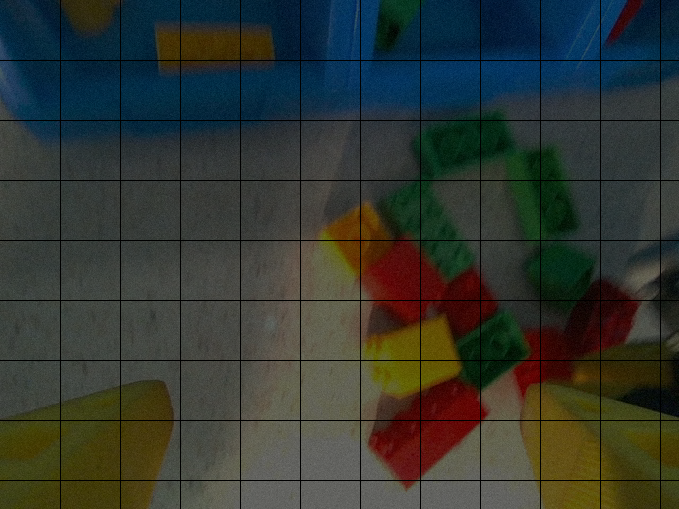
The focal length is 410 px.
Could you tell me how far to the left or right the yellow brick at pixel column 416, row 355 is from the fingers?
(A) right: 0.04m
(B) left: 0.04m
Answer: A
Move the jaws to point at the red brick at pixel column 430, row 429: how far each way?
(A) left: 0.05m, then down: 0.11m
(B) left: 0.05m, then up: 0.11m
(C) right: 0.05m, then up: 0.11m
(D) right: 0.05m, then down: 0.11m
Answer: D
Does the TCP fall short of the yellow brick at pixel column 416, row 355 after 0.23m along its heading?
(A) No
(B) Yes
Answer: A
